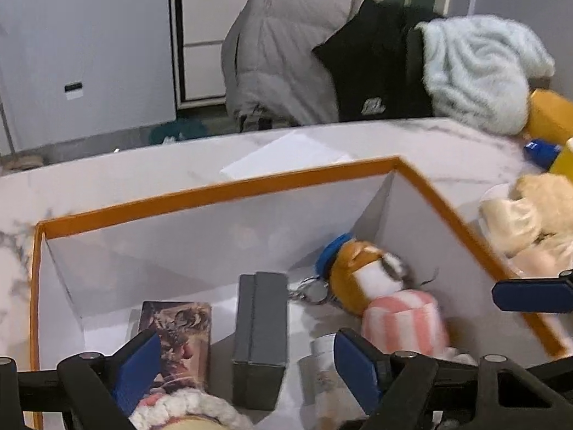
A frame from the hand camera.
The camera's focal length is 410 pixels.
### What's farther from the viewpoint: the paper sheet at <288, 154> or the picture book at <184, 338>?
The paper sheet, by depth.

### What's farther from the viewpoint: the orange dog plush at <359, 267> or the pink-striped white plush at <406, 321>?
The orange dog plush, by depth.

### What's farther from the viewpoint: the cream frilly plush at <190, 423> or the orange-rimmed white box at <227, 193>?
The orange-rimmed white box, by depth.

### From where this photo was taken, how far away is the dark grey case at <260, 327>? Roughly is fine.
25 cm or so.

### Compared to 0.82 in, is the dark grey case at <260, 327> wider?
yes

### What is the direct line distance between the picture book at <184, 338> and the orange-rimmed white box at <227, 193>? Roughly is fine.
Close to 11 cm.

